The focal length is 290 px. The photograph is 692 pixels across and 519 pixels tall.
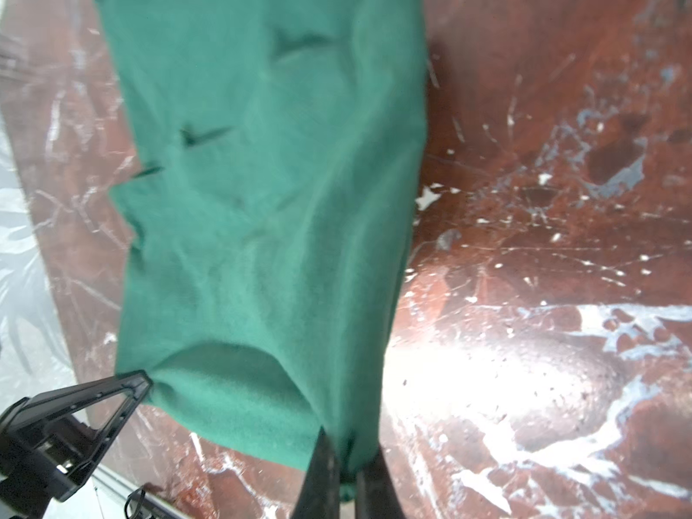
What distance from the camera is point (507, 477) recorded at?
0.160 meters

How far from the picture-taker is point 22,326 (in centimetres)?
55.2

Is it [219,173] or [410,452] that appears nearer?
[410,452]

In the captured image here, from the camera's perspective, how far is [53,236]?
1.561 feet

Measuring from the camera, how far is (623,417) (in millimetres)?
129

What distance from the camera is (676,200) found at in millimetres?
110

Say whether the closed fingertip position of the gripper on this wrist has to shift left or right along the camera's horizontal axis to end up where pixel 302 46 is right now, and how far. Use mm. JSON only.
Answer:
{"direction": "left", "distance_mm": 22}

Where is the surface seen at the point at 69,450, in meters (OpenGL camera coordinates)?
(-0.206, -0.133, -0.215)

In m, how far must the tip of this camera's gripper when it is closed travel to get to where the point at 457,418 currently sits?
0.106

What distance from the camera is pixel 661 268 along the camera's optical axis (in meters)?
0.116

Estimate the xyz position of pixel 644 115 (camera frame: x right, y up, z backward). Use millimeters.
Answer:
(112, 51, -111)

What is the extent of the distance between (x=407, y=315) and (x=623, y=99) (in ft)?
0.422

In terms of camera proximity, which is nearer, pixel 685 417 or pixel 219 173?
pixel 685 417

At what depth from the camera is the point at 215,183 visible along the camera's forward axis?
0.700 ft

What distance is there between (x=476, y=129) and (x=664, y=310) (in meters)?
0.103

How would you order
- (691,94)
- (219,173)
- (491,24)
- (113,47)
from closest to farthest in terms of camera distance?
(691,94) → (491,24) → (219,173) → (113,47)

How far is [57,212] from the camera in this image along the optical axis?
1.470ft

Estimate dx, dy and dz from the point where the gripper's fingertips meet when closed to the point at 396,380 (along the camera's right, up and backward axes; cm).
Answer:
(3.4, -2.1, -9.2)

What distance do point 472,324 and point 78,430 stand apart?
0.300 m

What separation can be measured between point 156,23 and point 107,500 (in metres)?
0.783

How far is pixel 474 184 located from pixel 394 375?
0.379 feet

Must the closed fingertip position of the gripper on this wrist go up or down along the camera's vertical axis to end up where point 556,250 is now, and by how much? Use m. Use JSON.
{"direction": "up", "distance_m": 0.055}

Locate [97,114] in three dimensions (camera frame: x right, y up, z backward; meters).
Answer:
(-0.280, 0.153, -0.329)

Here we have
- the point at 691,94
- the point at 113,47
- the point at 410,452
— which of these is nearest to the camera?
the point at 691,94

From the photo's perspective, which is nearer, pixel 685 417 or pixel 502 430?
pixel 685 417

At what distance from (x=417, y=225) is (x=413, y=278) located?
2.8 cm

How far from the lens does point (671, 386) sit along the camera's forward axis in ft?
0.392
